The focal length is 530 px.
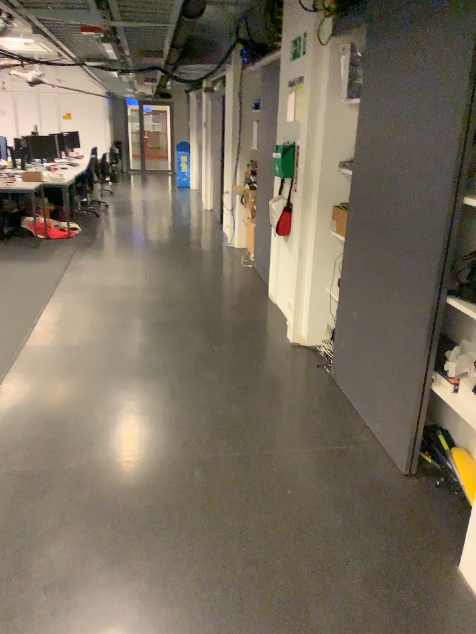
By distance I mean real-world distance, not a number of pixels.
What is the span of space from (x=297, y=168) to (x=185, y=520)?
2.64 m

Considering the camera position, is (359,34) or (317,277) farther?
(317,277)

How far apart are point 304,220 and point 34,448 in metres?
2.30

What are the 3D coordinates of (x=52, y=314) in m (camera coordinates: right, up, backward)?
(-1.49, -0.04, -4.25)

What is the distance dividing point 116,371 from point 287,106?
243 centimetres

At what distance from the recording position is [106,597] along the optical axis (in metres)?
1.75

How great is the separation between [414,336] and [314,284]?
143 centimetres

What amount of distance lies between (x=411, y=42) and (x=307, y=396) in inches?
74.9

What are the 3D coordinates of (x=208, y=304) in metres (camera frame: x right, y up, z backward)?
(-0.25, 0.05, -4.56)

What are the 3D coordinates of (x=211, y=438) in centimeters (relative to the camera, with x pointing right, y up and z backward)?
(-13, -65, -267)

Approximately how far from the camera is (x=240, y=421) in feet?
9.31

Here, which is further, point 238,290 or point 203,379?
point 238,290

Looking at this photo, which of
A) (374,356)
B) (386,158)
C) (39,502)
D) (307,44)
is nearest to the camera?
(39,502)

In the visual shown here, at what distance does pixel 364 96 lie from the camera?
272cm

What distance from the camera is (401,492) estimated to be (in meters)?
2.30

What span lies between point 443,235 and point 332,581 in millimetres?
1352

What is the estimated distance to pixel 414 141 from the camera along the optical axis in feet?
7.34

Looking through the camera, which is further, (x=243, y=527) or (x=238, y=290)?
(x=238, y=290)

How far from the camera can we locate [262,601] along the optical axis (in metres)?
1.75

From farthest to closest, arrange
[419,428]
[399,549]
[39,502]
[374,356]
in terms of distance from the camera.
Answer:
[374,356], [419,428], [39,502], [399,549]

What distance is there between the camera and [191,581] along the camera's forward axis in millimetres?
1826

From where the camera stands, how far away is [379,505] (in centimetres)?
222

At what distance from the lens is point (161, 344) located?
148 inches
